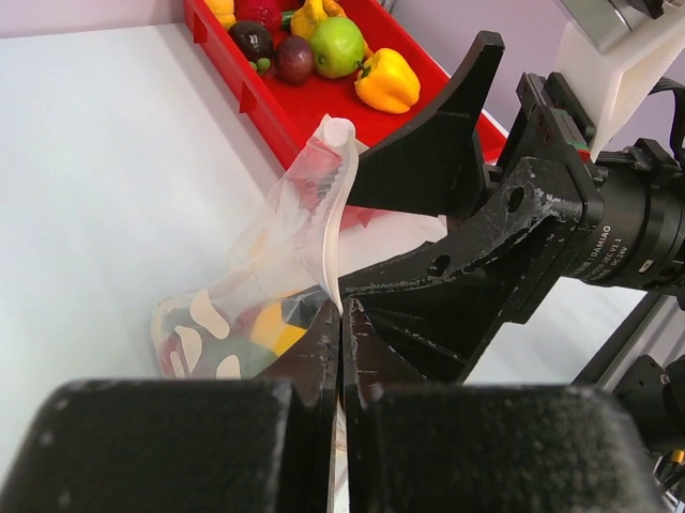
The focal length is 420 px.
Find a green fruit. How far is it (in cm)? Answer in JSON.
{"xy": [336, 42], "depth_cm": 58.4}
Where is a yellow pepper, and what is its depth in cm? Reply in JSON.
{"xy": [389, 86], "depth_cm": 59.1}
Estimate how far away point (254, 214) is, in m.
0.467
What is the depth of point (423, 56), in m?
0.629
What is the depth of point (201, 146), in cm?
49.7
